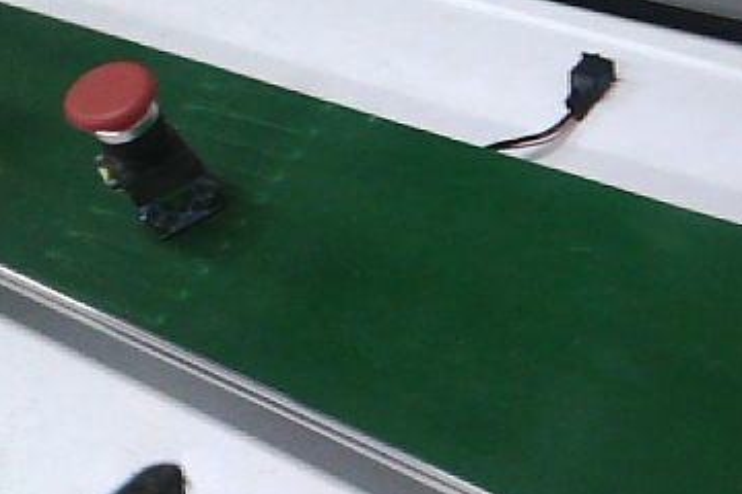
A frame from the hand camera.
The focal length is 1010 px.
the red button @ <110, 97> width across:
4 cm
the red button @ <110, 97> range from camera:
42 cm
